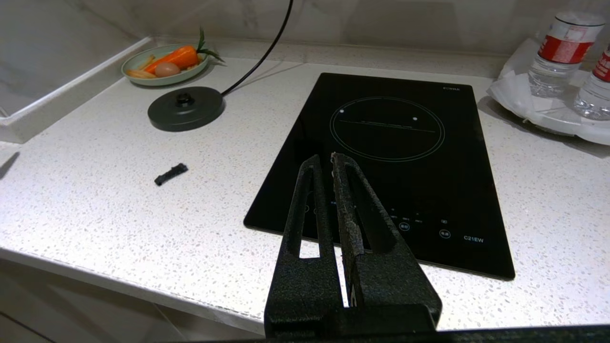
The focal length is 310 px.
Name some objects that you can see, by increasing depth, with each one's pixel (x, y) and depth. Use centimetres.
1. clear plastic water bottle: [571, 33], 46.0 cm
2. black plastic part: [181, 168], 47.4 cm
3. black induction cooktop: [420, 146], 48.1 cm
4. white tray: [511, 90], 50.4 cm
5. black plastic part: [188, 108], 57.2 cm
6. brown egg: [163, 69], 66.5 cm
7. orange carrot: [185, 56], 69.7 cm
8. green plate: [133, 63], 72.8 cm

